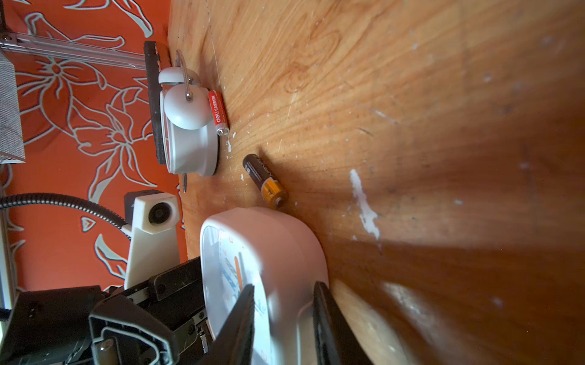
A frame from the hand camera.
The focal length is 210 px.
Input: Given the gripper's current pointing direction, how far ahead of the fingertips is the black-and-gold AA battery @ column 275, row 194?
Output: 5.0 cm
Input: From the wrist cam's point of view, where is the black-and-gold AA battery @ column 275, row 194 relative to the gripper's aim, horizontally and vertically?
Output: left: 0.8 cm; up: 2.1 cm
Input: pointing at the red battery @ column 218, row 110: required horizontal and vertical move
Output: left: 7.5 cm; up: 5.0 cm
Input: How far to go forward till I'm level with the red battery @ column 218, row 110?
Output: 16.3 cm
